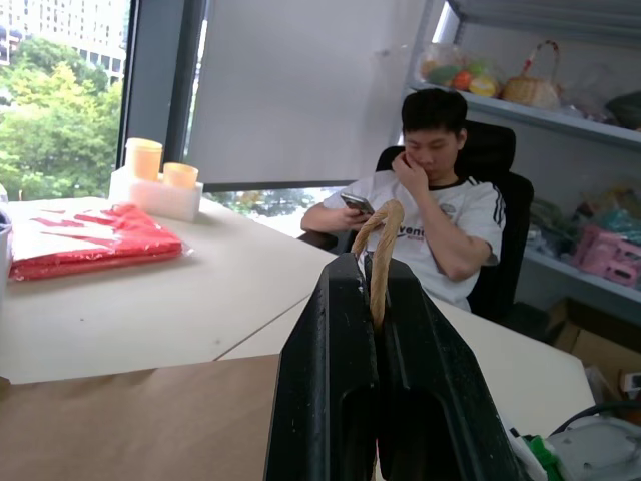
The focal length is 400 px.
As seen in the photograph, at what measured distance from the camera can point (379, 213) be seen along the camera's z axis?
8.9cm

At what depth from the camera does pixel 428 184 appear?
3.558 feet

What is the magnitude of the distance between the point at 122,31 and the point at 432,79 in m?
1.062

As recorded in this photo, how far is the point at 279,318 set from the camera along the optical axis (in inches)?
19.56

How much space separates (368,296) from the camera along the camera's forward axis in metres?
0.072

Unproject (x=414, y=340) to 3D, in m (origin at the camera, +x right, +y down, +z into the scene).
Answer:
(0.015, 0.016, 0.063)

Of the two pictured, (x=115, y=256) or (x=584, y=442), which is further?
(x=115, y=256)

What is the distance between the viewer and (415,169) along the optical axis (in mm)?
1011

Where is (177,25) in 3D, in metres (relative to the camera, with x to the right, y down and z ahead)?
(-0.367, -0.555, 1.001)

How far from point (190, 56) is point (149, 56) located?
0.136 metres

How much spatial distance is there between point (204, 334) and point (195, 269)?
156 millimetres

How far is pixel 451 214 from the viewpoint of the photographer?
1.048 meters

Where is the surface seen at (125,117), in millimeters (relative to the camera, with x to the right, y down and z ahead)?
(-559, -355, 1118)

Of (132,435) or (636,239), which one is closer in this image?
(132,435)

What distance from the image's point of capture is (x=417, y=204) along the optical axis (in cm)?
100.8

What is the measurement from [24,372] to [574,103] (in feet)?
5.280

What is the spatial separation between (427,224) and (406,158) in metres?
0.188

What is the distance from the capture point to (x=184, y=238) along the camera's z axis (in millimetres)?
651

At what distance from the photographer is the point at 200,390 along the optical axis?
331 millimetres

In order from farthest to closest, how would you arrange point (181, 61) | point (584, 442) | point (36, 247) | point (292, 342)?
point (181, 61) → point (36, 247) → point (584, 442) → point (292, 342)

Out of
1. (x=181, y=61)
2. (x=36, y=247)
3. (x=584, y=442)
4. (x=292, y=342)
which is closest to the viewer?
(x=292, y=342)

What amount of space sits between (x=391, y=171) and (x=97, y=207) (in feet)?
2.629

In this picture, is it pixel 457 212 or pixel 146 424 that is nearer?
pixel 146 424
